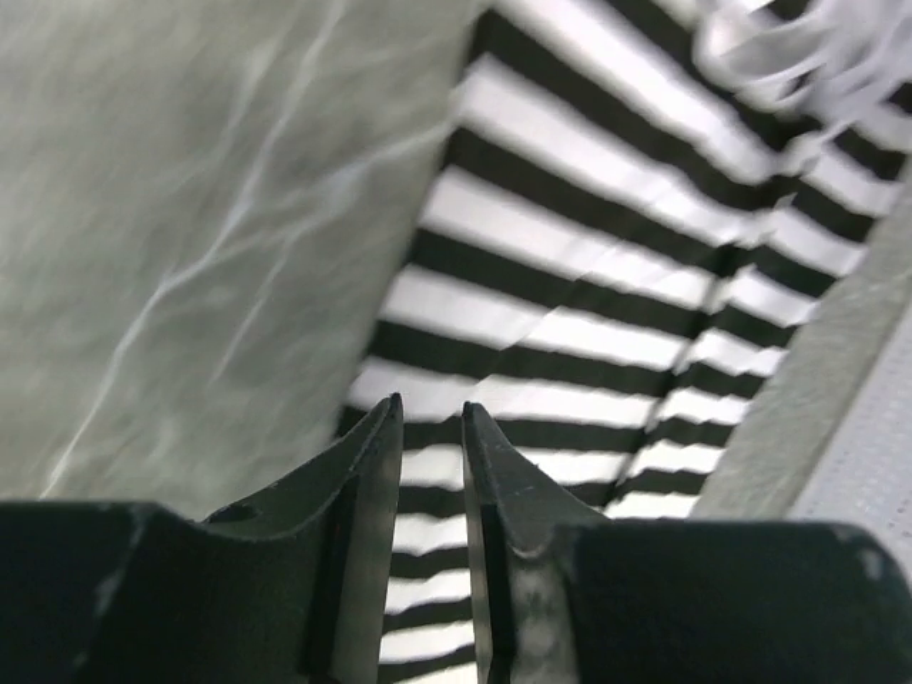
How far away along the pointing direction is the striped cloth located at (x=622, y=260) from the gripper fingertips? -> Moving straight along its axis, the tool tip reaches the level of the striped cloth located at (x=622, y=260) after 12.0 centimetres.
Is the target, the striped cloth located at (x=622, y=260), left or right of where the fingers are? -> For alignment with the striped cloth located at (x=622, y=260), the direction of travel is right.
